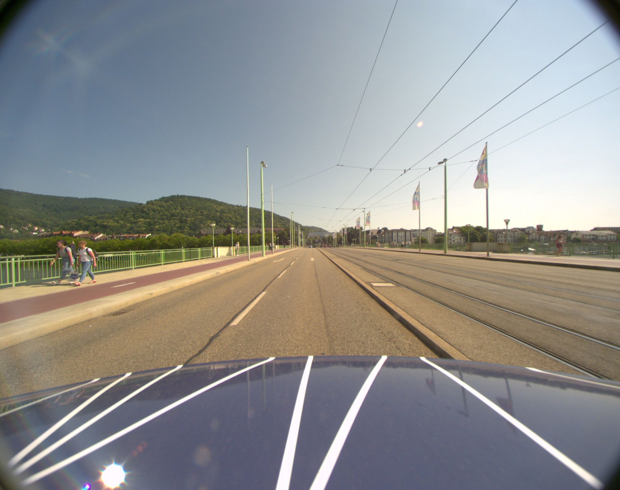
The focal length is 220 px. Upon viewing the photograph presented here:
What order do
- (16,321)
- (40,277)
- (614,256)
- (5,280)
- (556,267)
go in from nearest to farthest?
(16,321), (5,280), (40,277), (556,267), (614,256)

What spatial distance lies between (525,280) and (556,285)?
37.5 inches

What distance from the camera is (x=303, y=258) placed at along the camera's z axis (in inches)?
925

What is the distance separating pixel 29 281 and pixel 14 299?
6.51 feet

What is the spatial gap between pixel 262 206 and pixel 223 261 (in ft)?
27.2

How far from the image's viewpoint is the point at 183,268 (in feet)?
46.4

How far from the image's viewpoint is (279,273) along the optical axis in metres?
12.3

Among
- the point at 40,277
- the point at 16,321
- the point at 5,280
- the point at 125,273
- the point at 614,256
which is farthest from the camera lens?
the point at 614,256

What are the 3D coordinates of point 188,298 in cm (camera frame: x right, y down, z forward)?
(-398, 166, 704)

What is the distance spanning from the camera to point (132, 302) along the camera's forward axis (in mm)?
6065

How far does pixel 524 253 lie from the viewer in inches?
814

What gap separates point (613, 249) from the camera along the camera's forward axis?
14.4m

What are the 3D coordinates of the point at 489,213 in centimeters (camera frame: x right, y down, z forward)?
(1540, -295, 1877)

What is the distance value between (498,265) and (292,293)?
14.7 meters

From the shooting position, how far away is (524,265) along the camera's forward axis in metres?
14.3

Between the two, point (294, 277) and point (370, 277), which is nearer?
point (370, 277)

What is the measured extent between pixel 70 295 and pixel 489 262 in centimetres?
2409

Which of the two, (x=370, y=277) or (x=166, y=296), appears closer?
(x=166, y=296)

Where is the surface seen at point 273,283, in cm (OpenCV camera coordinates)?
(-160, 153, 928)

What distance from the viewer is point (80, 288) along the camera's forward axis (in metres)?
7.83

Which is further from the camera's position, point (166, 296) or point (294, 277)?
point (294, 277)

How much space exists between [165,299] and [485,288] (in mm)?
10481

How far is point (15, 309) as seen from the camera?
5365 millimetres
